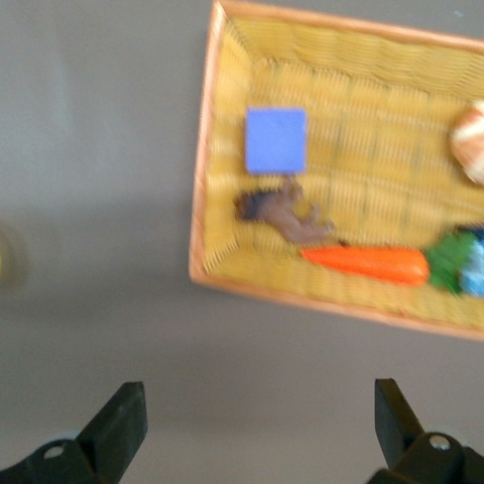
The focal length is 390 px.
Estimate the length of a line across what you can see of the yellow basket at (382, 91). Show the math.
Actual size ≈ 28.7 cm
Edge pixels: (369, 317), (418, 30)
Size in pixels = √((418 − 369)² + (317 − 30)²) = 291 px
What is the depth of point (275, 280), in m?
0.44
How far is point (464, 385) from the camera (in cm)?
49.3
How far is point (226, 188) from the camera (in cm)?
44.1
